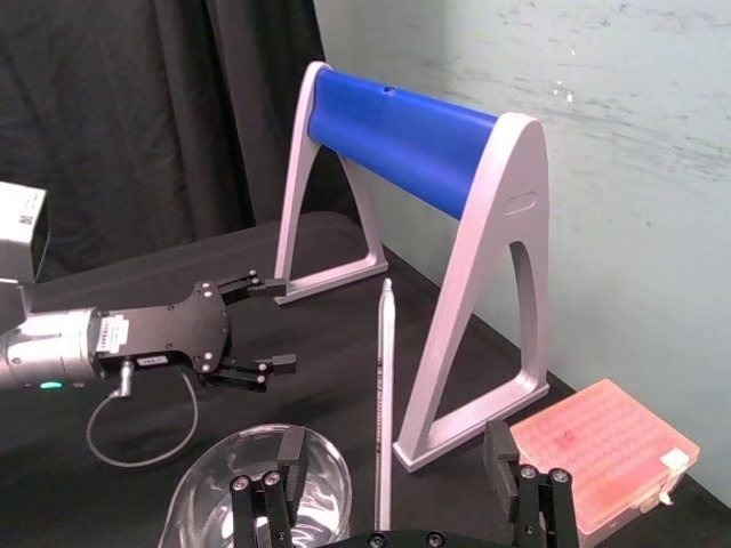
Q1. Give me the depth of point (587, 241).
A1. 69.0 cm

Q2. Does point (330, 419) or point (620, 324) sit farther from the camera?
A2. point (620, 324)

Q3. How far away from the viewer does point (265, 351) sit?
A3. 50.8 cm

Q4. What depth does the camera see point (255, 325) at?
A4. 54.7 cm

Q5. Tell me by how much point (91, 233) is farther from the camera than point (500, 89).
A5. 40.4 cm

Q6. Distance between point (500, 89) and point (620, 324) please
A6. 42.8 cm

